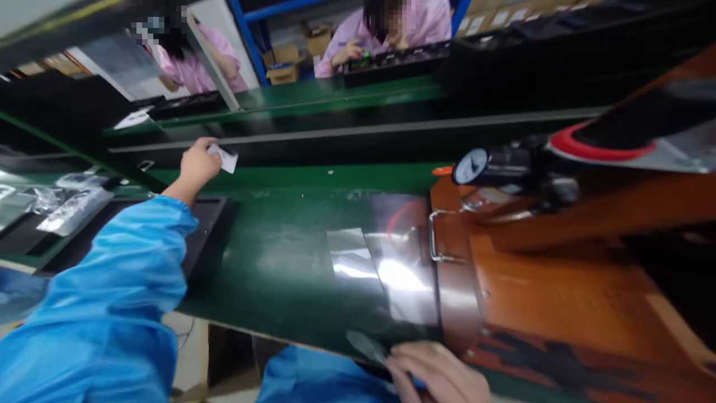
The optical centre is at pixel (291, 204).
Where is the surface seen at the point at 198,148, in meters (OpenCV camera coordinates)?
(-0.182, -0.145, 0.350)

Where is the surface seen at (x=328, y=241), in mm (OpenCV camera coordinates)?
(74, 101, 365)

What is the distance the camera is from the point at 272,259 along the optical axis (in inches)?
14.38

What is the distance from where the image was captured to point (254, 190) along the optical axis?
1.697 ft

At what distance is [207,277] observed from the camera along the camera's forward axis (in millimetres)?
363

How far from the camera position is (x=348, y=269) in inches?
12.69

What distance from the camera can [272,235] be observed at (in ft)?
1.303

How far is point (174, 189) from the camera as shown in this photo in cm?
29.9

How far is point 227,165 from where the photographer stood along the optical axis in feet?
1.368

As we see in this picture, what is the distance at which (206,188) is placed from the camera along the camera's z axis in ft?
1.844

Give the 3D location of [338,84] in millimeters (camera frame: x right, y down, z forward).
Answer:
(237, -812, 921)

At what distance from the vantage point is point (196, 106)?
94.9 cm
